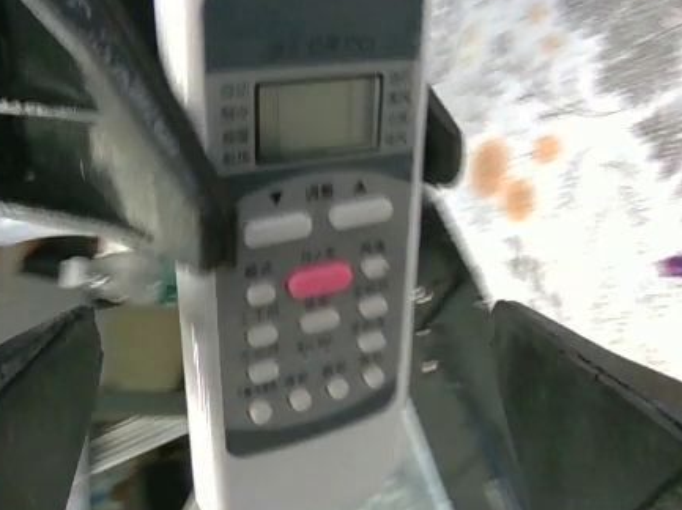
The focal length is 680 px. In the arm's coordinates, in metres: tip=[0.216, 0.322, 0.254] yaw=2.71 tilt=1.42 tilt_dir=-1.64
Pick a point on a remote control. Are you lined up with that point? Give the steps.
Remote control: pixel (301, 238)
Where the gripper would land if lowered vertically: (307, 314)
Error right in the picture ~ 0.014 m
Error up in the picture ~ 0.012 m
Picture right, in the arm's axes = (cos(yaw), sin(yaw)) = (cos(2.71), sin(2.71)) = (-0.908, 0.418)
Picture up, in the arm's axes = (-sin(yaw), cos(yaw)) = (-0.418, -0.908)
Move = error right * picture right + error up * picture up = 0.014 * (-0.908, 0.418) + 0.012 * (-0.418, -0.908) = (-0.018, -0.005) m
Goal = tip + move = (0.216, 0.322) + (-0.018, -0.005) = (0.198, 0.317) m
Distance to move = sqrt((-0.018)**2 + (-0.005)**2) = 0.019 m
Lined up (within 0.02 m)? 0.019 < 0.02, so yes
